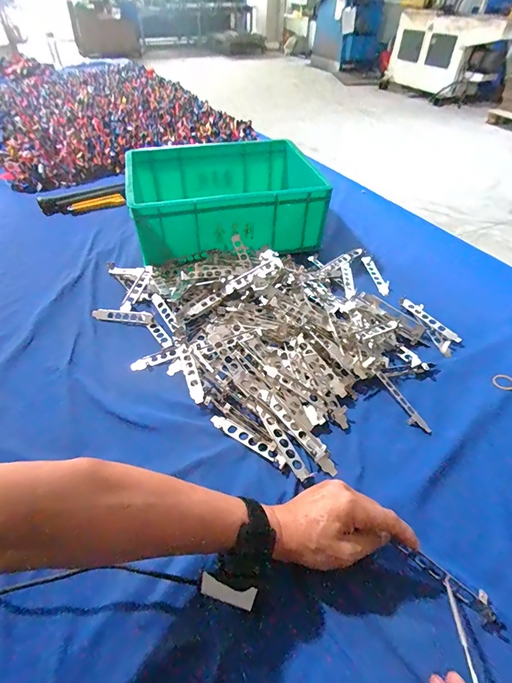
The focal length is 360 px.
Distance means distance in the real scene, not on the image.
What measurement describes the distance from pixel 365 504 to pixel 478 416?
0.881 ft

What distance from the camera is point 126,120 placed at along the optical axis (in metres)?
1.478

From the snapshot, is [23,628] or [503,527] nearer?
[23,628]

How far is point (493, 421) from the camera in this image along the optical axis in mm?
511

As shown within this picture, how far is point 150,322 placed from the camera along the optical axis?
2.094 feet

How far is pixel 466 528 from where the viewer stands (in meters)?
0.416

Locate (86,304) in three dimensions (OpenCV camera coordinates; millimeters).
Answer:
(-318, -70, 669)

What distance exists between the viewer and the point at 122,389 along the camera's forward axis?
0.547m

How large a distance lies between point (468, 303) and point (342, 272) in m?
0.251

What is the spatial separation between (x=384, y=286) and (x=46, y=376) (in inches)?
24.93

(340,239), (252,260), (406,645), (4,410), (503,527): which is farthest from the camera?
(340,239)

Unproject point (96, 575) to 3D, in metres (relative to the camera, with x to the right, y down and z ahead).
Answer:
(-0.164, 0.240, 0.364)

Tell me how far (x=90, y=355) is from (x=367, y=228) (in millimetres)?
745

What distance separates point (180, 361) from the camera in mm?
572

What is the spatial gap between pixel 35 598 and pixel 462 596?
1.374ft

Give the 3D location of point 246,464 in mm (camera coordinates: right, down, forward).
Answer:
(-12, 158, 462)

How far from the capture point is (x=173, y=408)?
0.515 m

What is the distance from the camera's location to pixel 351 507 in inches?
13.75

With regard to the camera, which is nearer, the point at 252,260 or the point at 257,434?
the point at 257,434

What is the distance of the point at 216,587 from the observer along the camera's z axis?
0.334 m

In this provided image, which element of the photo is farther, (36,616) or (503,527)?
(503,527)

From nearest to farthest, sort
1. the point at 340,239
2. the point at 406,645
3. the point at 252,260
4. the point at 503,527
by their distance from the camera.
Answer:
the point at 406,645 → the point at 503,527 → the point at 252,260 → the point at 340,239

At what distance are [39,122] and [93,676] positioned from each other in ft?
5.679
